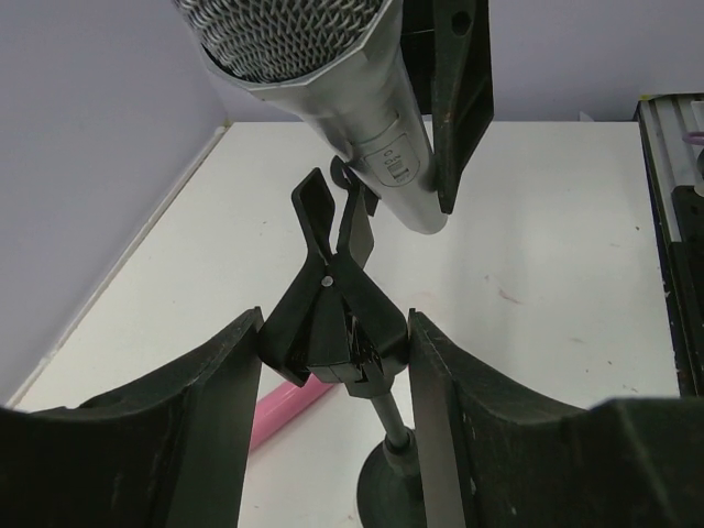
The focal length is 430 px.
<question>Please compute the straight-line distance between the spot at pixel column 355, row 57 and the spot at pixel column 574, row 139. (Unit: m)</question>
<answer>Just about 0.652 m.</answer>
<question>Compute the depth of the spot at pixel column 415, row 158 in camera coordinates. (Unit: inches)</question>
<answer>That's 6.4 in.</answer>
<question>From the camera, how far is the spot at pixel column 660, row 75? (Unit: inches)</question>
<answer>I'd say 24.5 in.</answer>
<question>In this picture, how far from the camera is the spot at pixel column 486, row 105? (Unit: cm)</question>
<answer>Approximately 23.1 cm.</answer>
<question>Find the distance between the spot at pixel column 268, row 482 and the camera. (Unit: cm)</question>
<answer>Maybe 40.5 cm.</answer>
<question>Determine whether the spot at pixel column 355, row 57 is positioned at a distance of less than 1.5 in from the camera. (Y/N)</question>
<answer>N</answer>
